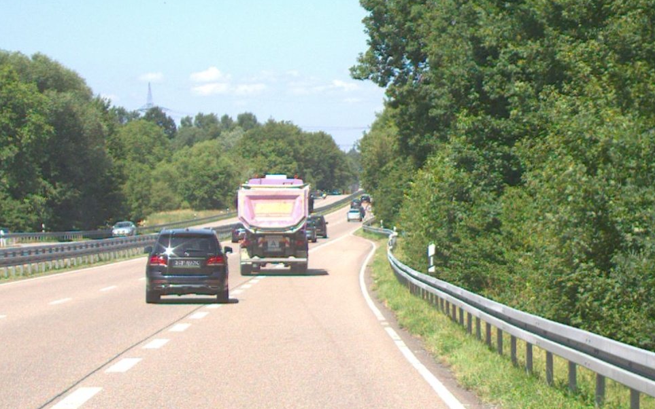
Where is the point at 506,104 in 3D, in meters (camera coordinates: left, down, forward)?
(-4.22, -2.34, 55.15)

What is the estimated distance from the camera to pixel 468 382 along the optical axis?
25.0 metres

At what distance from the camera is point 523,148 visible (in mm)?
50889

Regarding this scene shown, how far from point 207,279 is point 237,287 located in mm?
917

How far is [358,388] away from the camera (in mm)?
23934

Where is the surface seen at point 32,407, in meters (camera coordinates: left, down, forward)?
(2.62, 1.79, 20.63)

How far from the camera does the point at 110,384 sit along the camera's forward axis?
2385cm

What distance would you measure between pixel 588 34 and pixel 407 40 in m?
44.7

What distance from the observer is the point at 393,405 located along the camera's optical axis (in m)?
21.3

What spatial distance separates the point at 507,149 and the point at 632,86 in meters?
21.6

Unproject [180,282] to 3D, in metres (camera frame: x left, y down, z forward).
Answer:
(3.31, 1.76, 52.53)

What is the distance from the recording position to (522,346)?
29.5m

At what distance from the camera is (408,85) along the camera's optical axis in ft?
257

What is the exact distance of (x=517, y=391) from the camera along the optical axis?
22.0m

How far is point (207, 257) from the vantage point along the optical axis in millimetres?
52446
